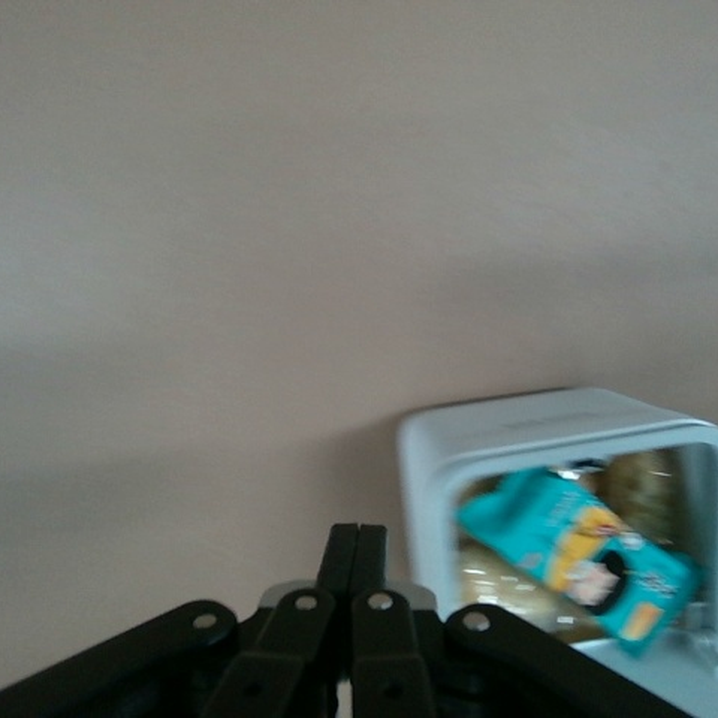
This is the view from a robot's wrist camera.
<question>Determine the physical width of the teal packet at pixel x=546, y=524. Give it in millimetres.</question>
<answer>49 millimetres</answer>
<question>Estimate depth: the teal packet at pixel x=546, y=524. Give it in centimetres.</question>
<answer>28.6 centimetres</answer>
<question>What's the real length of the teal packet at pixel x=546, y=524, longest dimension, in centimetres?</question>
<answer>11.8 centimetres</answer>
